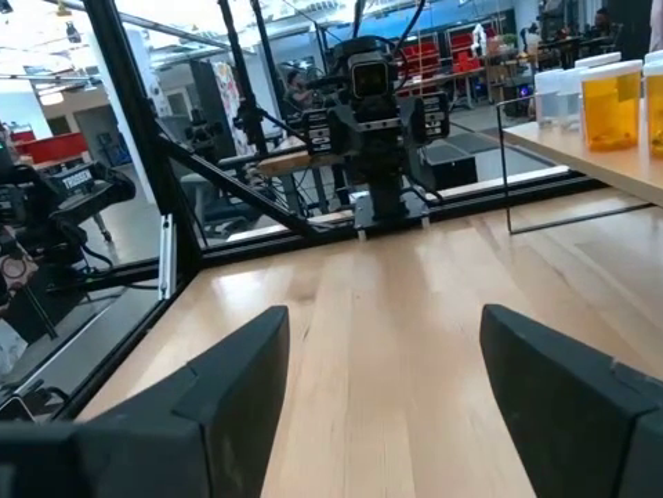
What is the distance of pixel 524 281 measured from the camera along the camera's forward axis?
492mm

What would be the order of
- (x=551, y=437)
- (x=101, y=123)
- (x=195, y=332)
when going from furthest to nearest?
(x=101, y=123) > (x=195, y=332) > (x=551, y=437)

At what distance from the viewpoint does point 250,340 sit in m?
0.084

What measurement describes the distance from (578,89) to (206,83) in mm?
3151

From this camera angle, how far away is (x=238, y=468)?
7.0 centimetres

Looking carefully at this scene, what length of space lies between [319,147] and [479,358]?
1.098 feet

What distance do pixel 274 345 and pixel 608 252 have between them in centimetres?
54.0

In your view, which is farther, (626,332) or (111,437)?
(626,332)

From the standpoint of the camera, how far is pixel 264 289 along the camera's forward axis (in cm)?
65.3

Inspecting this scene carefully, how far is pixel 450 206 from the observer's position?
2.445 ft

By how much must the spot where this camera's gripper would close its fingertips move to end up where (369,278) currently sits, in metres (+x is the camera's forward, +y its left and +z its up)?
(0.493, -0.037, -0.022)

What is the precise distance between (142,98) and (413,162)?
43.9cm

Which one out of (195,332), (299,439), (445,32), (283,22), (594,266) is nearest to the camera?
(299,439)

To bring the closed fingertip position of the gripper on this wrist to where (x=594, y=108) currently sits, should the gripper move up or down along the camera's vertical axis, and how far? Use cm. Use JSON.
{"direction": "up", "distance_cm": 14.0}

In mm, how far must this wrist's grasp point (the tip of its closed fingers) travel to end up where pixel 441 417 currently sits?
258

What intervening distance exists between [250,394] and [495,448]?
273mm

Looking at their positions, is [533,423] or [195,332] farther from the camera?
[195,332]

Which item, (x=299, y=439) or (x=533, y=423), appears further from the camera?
(x=299, y=439)

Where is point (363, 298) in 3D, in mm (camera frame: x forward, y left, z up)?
(551, -41, -60)

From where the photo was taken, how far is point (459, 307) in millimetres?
475

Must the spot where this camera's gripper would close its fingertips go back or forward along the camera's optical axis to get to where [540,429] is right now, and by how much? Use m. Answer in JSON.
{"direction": "back", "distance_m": 0.028}

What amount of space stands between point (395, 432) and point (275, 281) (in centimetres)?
37.8

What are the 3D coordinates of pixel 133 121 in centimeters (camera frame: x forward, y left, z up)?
(71.4, 31.1, 20.2)

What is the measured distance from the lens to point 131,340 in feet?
1.927

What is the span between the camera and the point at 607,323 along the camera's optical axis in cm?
38.7

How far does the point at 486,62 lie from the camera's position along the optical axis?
376.2cm

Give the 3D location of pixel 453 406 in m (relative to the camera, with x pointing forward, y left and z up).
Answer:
(0.340, -0.095, -0.121)
